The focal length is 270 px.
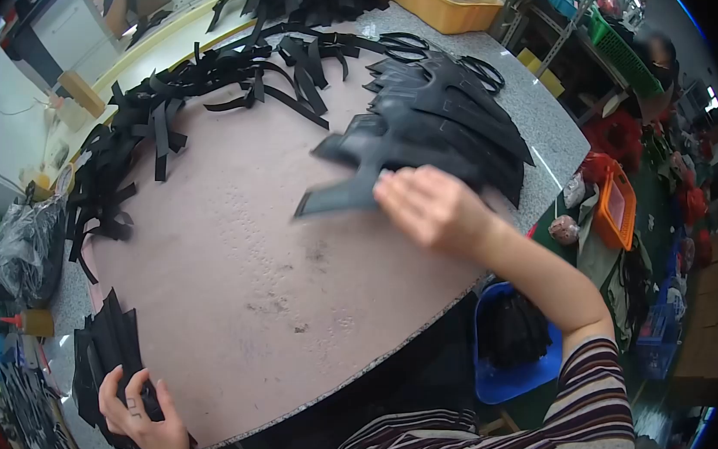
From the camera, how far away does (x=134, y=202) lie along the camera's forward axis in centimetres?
32.2

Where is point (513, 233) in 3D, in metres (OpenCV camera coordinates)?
(0.173, 0.008, 0.260)

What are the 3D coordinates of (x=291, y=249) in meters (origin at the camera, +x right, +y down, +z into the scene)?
(-0.086, 0.032, 0.329)

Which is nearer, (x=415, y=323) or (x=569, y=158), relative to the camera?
(x=415, y=323)

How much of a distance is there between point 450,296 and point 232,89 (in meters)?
0.475

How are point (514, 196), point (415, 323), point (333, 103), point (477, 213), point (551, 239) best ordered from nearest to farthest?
point (477, 213) → point (415, 323) → point (514, 196) → point (333, 103) → point (551, 239)

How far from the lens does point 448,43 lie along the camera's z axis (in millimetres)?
465

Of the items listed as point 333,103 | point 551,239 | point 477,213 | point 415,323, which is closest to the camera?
point 477,213

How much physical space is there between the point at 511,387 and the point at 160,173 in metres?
1.325

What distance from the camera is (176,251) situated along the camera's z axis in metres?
0.313

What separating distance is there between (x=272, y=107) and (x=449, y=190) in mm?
312

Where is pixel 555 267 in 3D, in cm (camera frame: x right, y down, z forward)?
(24.1, 5.0, 25.6)

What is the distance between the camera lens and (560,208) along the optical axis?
120.1 centimetres

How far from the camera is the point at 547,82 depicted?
3.422ft

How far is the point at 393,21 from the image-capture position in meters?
0.475

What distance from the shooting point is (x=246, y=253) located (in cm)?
32.3

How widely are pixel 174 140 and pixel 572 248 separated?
5.511 ft

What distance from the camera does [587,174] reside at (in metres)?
1.106

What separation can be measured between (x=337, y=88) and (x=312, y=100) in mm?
55

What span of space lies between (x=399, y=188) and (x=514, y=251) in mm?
150

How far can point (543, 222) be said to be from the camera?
3.785ft

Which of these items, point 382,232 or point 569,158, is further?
point 569,158
